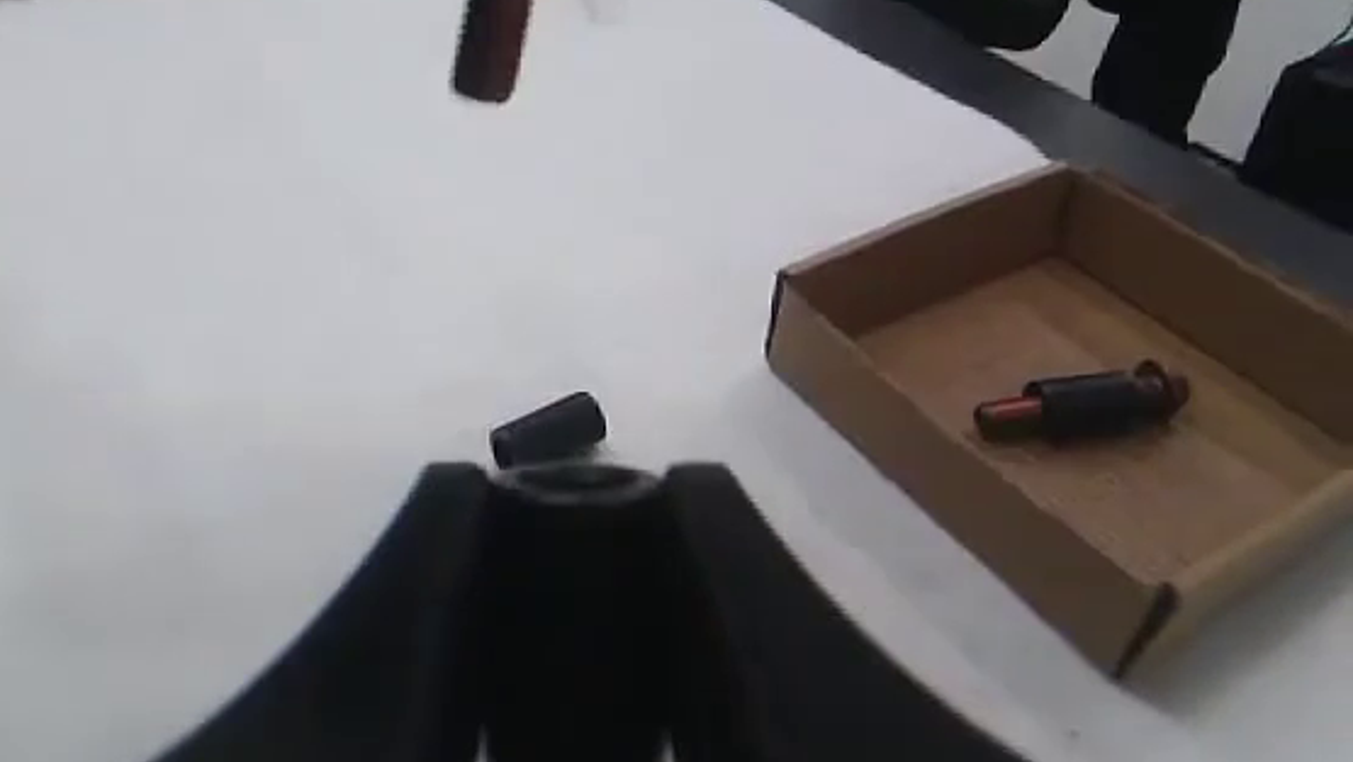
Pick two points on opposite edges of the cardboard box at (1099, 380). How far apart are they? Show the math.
Actual size ≈ 15.6 cm
Opposite edges: (919, 216), (1290, 554)
Size in the image = √((1290 - 919)² + (554 - 216)²) = 502 px
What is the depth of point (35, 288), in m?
0.440
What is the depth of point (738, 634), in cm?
8.4
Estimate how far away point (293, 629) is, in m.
0.328
